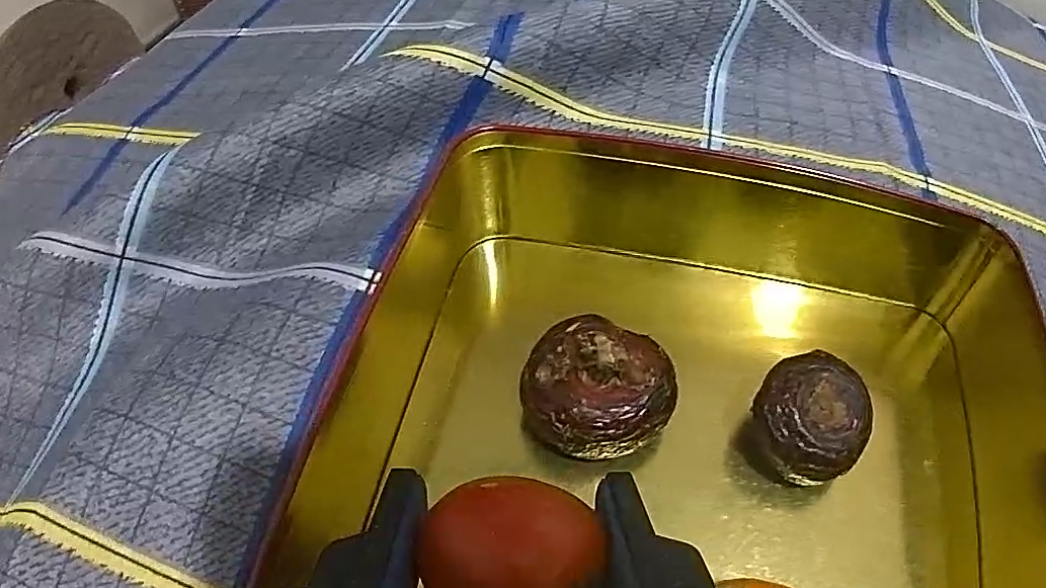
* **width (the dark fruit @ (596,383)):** 3.9 cm
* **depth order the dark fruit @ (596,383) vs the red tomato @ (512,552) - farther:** the dark fruit
